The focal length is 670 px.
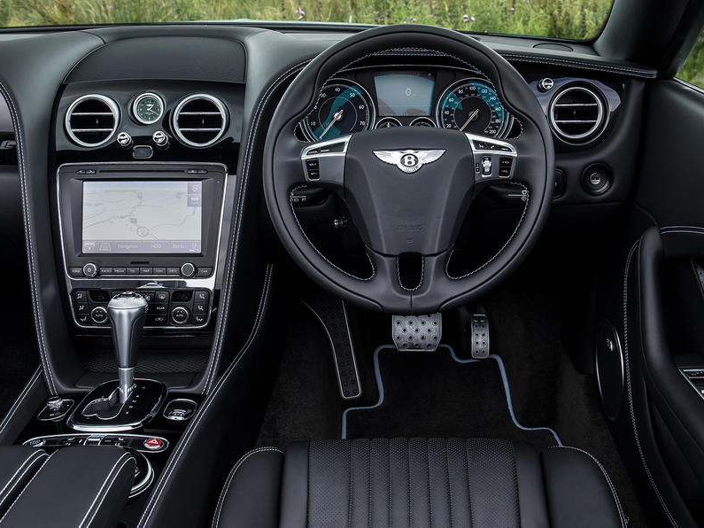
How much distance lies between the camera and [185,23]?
81.8 inches

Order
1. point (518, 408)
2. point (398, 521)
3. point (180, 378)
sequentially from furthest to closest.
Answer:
point (518, 408)
point (180, 378)
point (398, 521)

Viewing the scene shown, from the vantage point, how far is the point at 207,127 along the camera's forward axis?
1.59m

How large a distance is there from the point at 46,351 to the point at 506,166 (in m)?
1.09

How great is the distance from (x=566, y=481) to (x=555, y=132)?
89cm

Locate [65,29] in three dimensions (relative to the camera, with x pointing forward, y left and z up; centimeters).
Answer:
(218, 92, 75)

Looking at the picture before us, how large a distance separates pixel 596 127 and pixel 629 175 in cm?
17

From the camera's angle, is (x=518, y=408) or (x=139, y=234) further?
(x=518, y=408)

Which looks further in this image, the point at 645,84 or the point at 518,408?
the point at 518,408

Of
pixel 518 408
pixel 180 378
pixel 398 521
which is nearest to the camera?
pixel 398 521

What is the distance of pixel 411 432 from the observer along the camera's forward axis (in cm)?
217

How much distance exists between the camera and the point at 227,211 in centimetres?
156

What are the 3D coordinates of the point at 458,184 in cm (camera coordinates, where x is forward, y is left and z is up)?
(129, -21, 15)

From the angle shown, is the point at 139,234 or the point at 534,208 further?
the point at 139,234

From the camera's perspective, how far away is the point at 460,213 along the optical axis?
1.31m

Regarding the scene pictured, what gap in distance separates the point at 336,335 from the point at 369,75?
0.94 metres

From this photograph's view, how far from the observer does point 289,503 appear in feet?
3.95

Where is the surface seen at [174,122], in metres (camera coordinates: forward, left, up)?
(1.59, 0.42, 0.33)

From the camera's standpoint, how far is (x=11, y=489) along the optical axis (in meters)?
0.98

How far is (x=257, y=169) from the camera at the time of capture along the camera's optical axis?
1592 mm

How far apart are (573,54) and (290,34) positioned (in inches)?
32.3

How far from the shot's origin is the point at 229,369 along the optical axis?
1577 millimetres

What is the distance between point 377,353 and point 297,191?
0.85 metres
